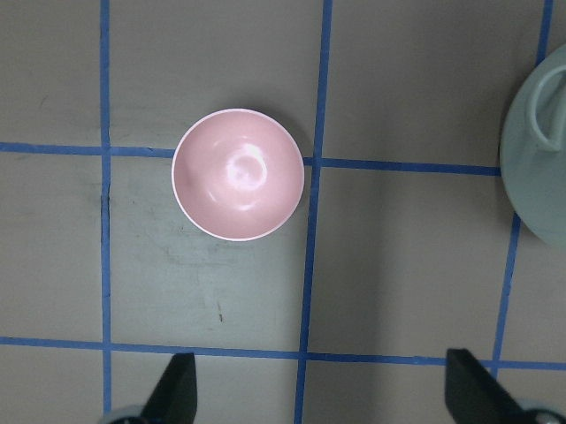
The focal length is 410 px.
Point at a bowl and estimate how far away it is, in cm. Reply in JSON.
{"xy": [236, 170], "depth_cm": 46.2}
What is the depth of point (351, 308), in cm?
49.6
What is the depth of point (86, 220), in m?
0.476
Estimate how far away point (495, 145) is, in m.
0.466
